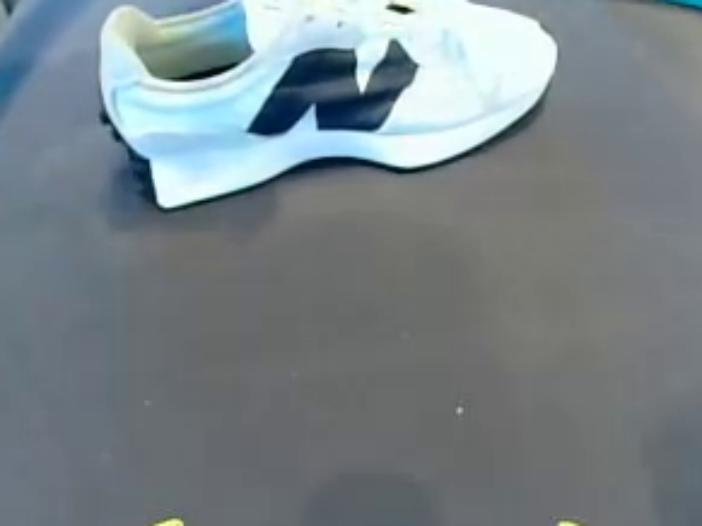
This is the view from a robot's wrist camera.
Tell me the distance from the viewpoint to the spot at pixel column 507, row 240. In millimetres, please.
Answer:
290 millimeters
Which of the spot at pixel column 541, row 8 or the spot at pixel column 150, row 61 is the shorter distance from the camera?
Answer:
The spot at pixel column 150, row 61
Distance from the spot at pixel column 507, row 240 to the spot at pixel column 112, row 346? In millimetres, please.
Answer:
240 millimeters
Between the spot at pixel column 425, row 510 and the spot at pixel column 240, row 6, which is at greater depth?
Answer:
The spot at pixel column 240, row 6
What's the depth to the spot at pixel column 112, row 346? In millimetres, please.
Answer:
270 millimeters
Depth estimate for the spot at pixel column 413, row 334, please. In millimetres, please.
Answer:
265 millimeters
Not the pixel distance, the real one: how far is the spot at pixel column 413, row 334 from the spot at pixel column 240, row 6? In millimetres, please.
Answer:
218 millimeters
